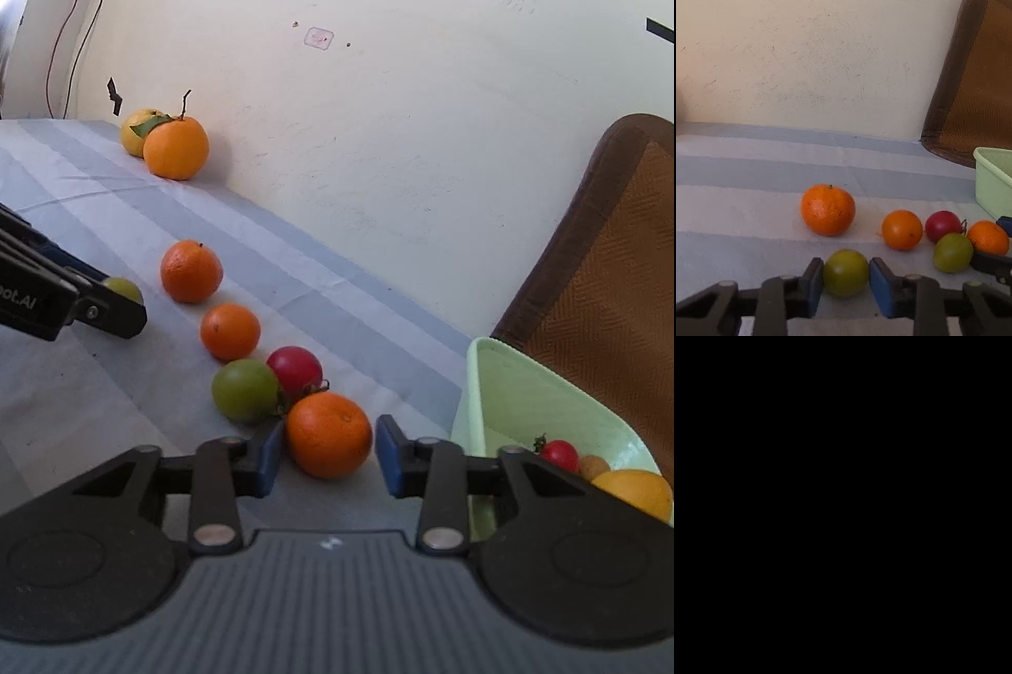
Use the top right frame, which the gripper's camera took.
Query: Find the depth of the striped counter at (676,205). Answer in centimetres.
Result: around 19 cm
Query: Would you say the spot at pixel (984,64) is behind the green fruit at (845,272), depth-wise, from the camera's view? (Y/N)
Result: Y
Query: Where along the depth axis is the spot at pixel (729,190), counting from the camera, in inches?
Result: around 9 in
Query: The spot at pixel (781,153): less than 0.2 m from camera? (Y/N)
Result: N
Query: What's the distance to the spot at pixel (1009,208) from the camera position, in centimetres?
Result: around 24 cm
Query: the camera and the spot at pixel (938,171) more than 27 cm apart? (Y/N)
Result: Y
